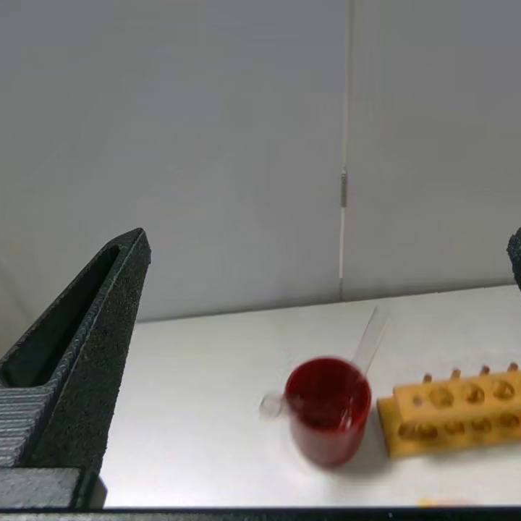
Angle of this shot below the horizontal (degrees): 44
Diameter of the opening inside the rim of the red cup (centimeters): 7
